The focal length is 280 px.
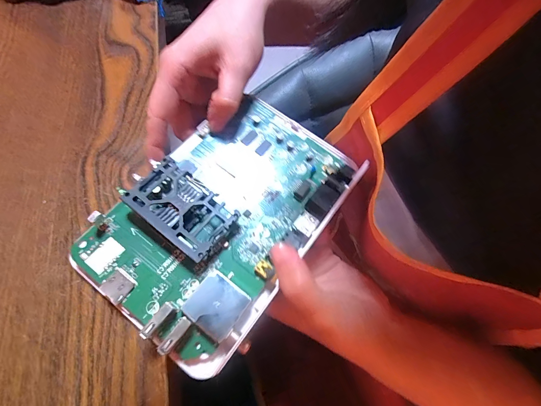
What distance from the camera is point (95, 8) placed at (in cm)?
30.0

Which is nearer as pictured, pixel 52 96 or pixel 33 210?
pixel 33 210

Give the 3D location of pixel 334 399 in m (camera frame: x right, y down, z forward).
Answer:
(0.061, 0.186, 0.270)

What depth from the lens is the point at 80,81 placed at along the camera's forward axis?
0.249m

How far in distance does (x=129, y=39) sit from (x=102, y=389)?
29.7 cm

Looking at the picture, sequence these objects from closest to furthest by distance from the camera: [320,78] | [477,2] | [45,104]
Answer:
[477,2]
[45,104]
[320,78]

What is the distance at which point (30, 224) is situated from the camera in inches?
7.49

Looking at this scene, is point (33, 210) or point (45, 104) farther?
point (45, 104)

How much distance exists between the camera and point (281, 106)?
1.655ft

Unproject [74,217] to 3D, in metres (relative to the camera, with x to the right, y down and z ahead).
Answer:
(-0.135, 0.010, 0.196)

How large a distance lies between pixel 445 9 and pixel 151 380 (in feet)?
0.789

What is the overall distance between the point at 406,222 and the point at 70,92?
31.4 centimetres

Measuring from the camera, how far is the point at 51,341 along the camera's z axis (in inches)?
6.35

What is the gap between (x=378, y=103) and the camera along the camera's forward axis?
0.589 ft

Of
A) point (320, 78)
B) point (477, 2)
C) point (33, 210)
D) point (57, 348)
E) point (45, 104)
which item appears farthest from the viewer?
point (320, 78)

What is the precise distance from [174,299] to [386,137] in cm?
16.6

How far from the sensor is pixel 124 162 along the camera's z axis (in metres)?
0.220

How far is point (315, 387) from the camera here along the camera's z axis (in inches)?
11.21

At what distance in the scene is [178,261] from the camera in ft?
0.573

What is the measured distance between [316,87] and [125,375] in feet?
1.586

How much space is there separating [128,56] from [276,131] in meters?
0.170

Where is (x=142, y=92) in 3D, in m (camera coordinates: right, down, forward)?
(-0.113, -0.098, 0.252)

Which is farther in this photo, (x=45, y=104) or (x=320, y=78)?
(x=320, y=78)
